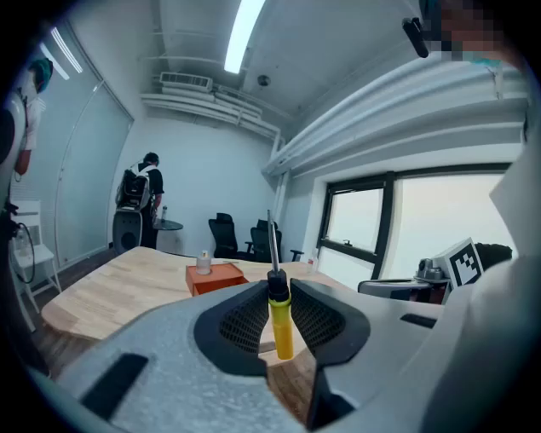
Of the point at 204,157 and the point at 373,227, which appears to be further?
the point at 204,157

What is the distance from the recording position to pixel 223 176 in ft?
7.404

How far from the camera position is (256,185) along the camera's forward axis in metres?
2.505

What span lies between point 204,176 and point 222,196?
0.494 meters

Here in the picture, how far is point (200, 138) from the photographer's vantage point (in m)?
2.037

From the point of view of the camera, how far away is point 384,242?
937mm

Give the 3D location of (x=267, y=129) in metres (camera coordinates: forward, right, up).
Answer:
(2.172, -0.071, 1.642)

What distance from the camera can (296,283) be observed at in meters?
0.095

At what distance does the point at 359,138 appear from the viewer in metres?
1.015

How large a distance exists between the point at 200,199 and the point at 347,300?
2.462 meters

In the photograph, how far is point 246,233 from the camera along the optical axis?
2.475 m

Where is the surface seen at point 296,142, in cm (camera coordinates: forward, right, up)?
(134.2, 30.0, 84.9)

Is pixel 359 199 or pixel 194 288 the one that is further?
pixel 359 199

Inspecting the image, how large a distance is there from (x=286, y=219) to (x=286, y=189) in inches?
22.39

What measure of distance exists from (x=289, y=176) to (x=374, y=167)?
1.415 metres

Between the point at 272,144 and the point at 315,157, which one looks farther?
the point at 272,144

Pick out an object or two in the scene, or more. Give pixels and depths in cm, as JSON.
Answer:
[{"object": "screwdriver", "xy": [279, 321], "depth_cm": 9.3}]

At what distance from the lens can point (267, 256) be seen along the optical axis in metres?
1.796
